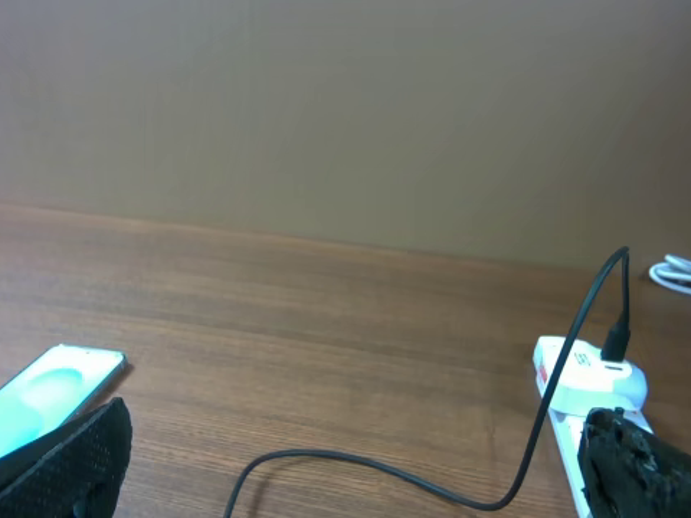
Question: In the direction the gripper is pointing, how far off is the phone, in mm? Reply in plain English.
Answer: About 205 millimeters along the axis.

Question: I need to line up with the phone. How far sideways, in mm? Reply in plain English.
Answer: 226 millimeters left.

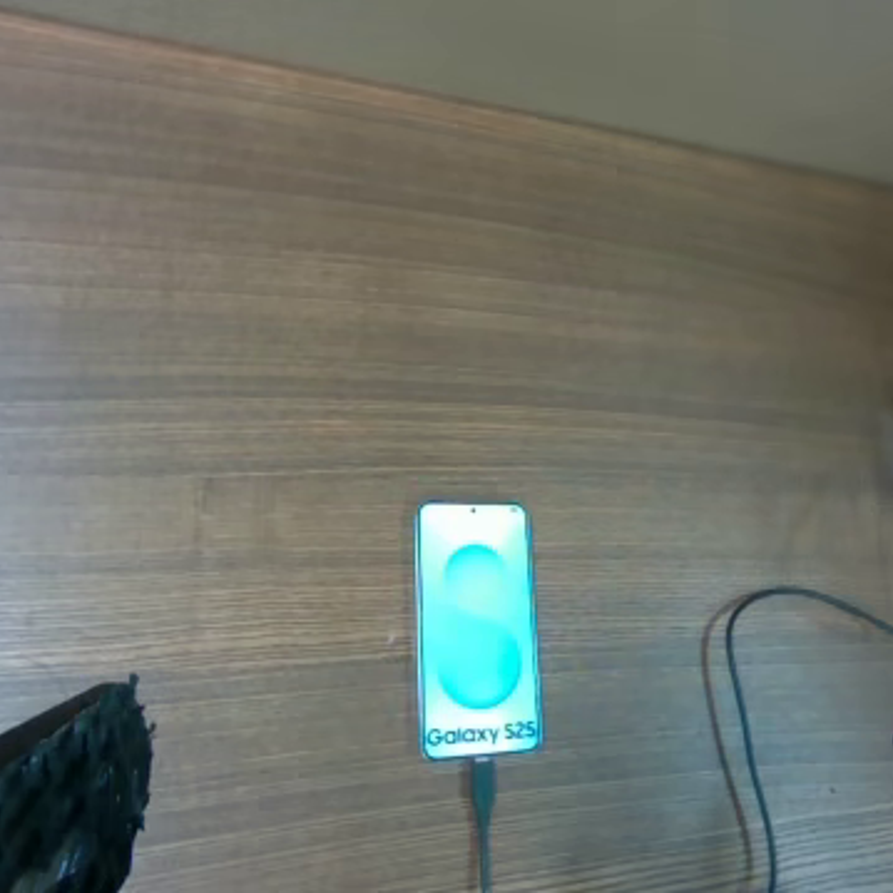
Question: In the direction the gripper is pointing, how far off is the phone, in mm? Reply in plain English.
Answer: About 284 millimeters along the axis.

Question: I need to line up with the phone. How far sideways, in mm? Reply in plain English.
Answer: 35 millimeters left.

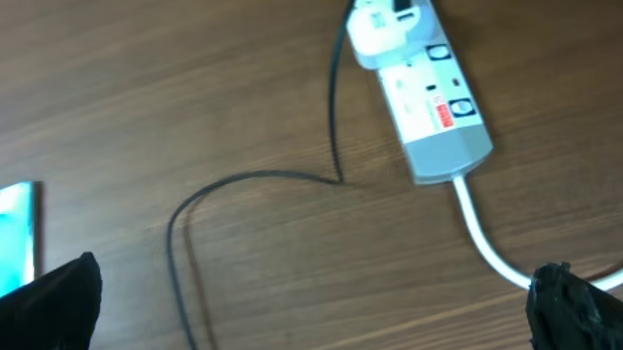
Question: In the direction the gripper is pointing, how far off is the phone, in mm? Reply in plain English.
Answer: About 245 millimeters along the axis.

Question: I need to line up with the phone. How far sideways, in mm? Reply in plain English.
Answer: 290 millimeters left.

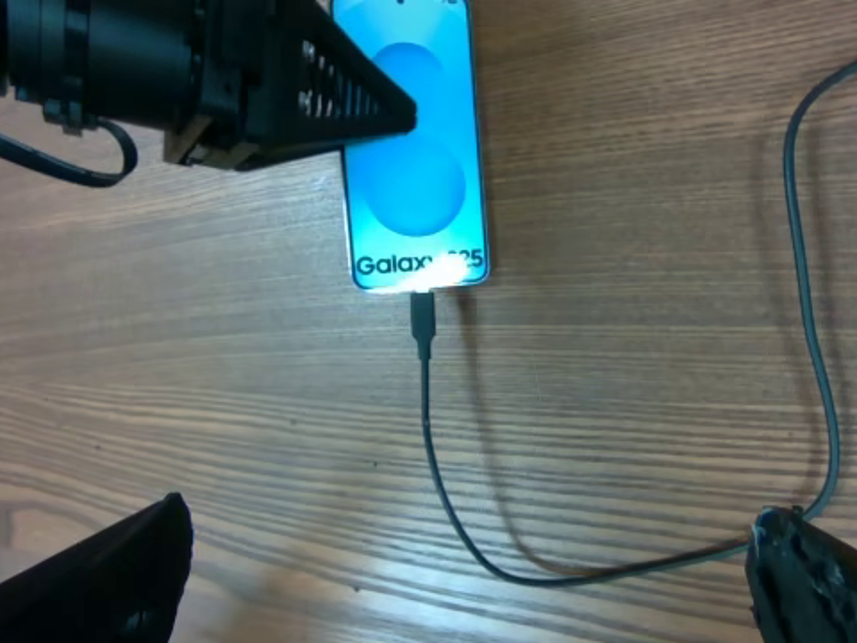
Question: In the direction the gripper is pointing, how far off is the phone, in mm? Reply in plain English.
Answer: About 228 millimeters along the axis.

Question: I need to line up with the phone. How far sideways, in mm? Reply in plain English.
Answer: 30 millimeters left.

